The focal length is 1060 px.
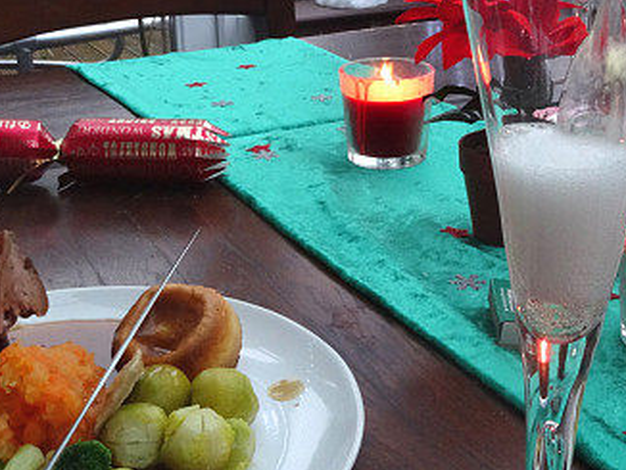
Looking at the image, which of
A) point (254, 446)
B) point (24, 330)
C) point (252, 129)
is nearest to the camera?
point (254, 446)

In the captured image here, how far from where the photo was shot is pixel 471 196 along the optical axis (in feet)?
2.91

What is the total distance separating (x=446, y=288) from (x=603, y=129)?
14.0 inches

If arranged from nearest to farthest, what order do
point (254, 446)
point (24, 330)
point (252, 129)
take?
point (254, 446) < point (24, 330) < point (252, 129)

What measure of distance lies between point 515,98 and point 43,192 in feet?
2.12

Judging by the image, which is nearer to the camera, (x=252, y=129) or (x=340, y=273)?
(x=340, y=273)

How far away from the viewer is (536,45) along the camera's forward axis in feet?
1.63

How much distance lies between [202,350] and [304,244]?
0.25 m

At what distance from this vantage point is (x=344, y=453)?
1.90ft

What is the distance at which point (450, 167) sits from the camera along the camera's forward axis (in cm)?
106

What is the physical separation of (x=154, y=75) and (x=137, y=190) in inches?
16.3

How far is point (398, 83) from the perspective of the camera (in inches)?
40.5

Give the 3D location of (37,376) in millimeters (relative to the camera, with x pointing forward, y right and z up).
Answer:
(590, -148, -76)

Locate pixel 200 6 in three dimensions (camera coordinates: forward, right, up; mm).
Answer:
(1682, -180, 367)

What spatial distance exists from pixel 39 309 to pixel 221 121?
1.70 ft

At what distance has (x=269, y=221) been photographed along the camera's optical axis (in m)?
0.95

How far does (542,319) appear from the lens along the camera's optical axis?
18.5 inches

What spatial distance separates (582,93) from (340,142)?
656 mm

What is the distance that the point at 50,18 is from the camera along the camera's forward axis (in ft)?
5.19

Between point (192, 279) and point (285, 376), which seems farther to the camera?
point (192, 279)

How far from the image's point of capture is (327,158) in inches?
42.9

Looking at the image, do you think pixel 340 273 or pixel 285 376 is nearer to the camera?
pixel 285 376

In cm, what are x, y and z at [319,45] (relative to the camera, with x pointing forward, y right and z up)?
(152, 1, 28)
